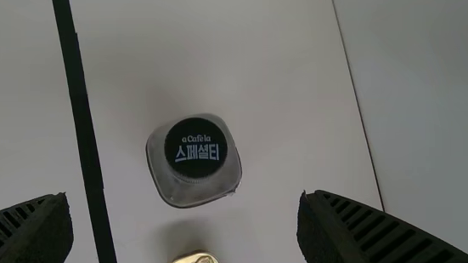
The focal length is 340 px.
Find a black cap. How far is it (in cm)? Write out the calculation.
Pixel: (195, 142)
Edge pixels: (173, 126), (217, 170)
Apparent span = √((217 − 173)² + (170 − 126)²) = 62 px
Real span ≈ 3.8 cm
Distance from the camera = focal length × real span ÷ apparent span = 340 × 3.8 ÷ 62 = 20.8 cm
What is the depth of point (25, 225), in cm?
9.3
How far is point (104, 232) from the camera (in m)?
0.355
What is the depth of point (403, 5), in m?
0.295
